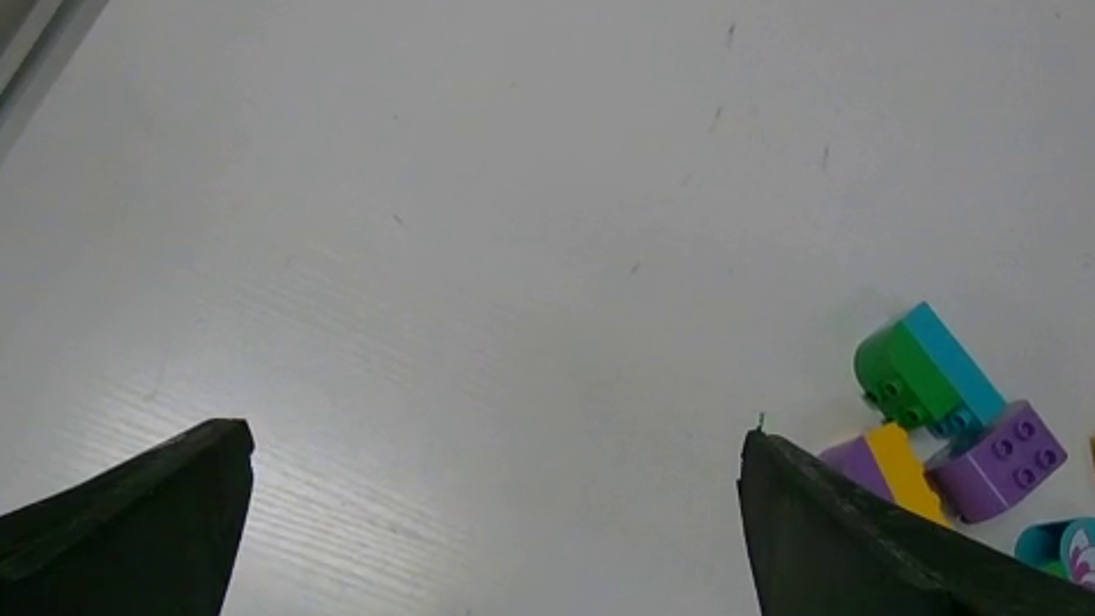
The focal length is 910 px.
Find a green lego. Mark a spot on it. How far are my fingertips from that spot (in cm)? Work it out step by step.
Where the fingertips would meet: pixel (489, 447), depth ≈ 14.9 cm
Green lego: pixel (902, 382), depth ≈ 42.4 cm
Ahead = object depth − fingertip depth = 42.4 − 14.9 = 27.5 cm
Right of the fingertips ≈ 18.3 cm
Down from the fingertips ≈ 0.1 cm
Straight-line distance = √(ahead² + right² + down²) = √(27.5² + 18.3² + 0.1²) = 33.0 cm
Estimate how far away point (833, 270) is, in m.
0.468
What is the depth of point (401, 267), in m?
0.424
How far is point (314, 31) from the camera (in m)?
0.453
